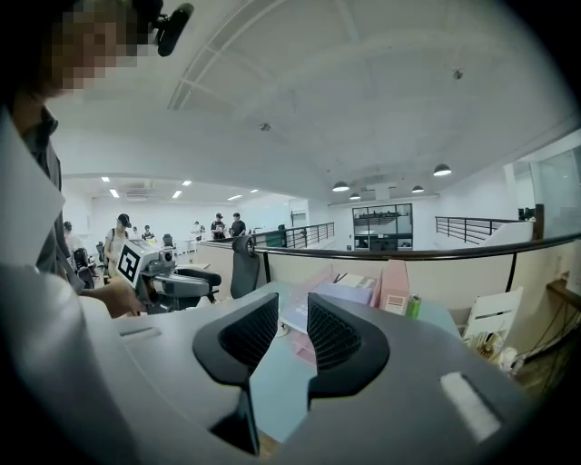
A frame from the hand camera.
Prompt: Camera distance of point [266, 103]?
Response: 6.7 ft

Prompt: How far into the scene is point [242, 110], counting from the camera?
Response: 7.0 ft

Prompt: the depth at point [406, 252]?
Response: 2.2 ft

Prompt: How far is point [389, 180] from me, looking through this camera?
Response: 16.7 ft

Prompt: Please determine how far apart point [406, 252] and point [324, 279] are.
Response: 1.8 ft

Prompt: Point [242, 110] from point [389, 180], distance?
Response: 19.9 ft

